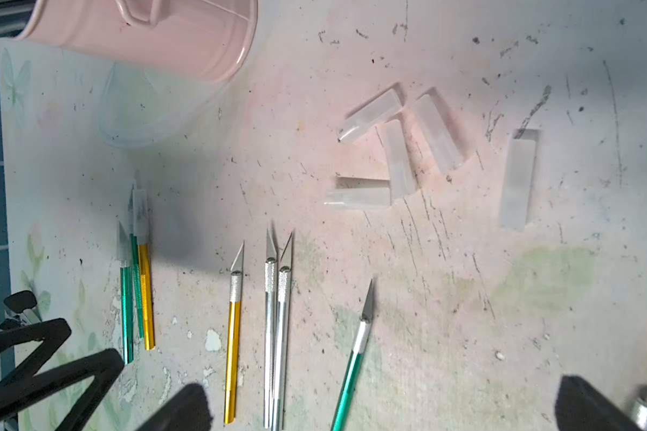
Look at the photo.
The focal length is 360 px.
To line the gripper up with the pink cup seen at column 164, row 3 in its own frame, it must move 8 cm up.
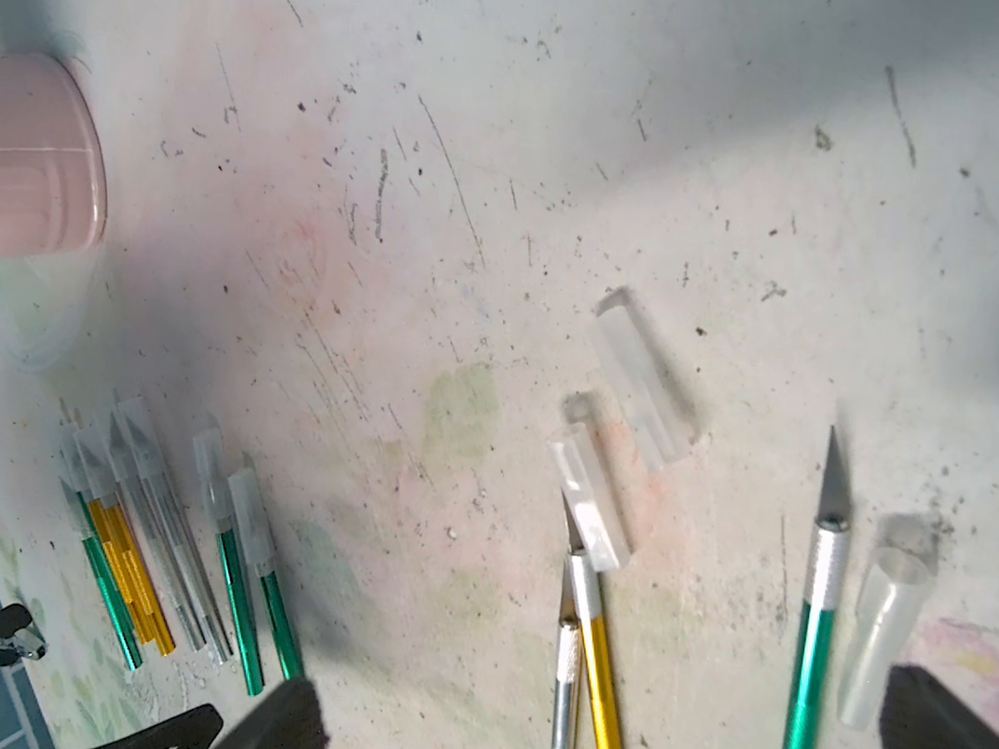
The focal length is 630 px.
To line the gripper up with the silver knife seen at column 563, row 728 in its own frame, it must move 12 cm down.
